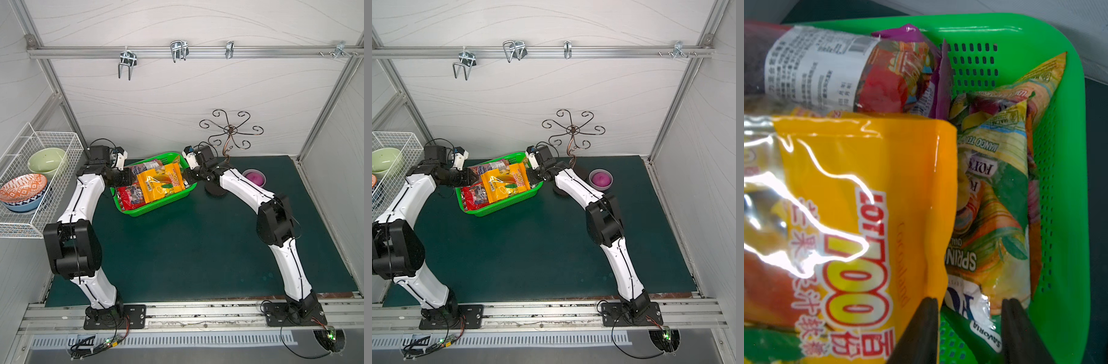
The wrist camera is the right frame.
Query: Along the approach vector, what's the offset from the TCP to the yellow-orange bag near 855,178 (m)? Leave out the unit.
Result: 0.022
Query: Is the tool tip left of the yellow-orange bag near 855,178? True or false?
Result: False
